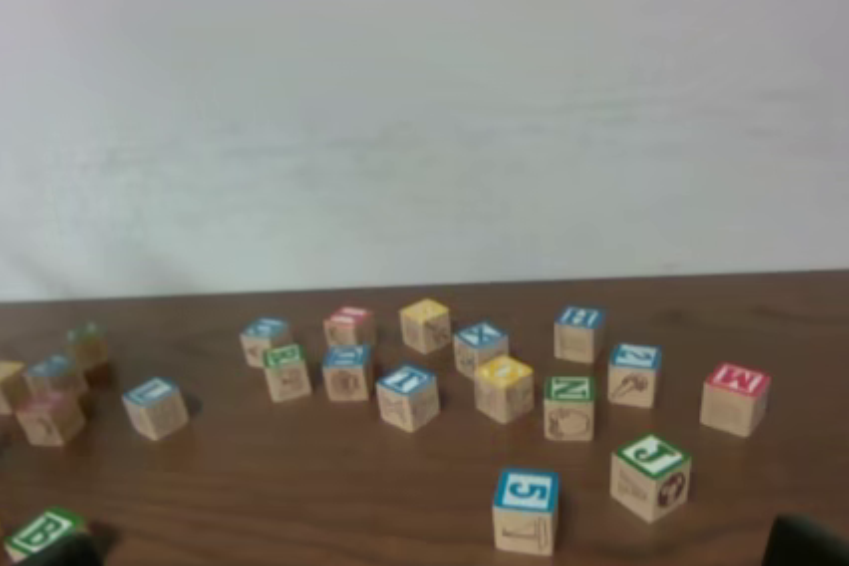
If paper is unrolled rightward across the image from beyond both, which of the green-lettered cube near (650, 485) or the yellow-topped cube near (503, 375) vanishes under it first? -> the yellow-topped cube
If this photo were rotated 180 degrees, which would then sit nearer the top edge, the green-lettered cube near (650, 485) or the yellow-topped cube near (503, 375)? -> the green-lettered cube
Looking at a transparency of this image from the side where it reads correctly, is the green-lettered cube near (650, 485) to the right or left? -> right
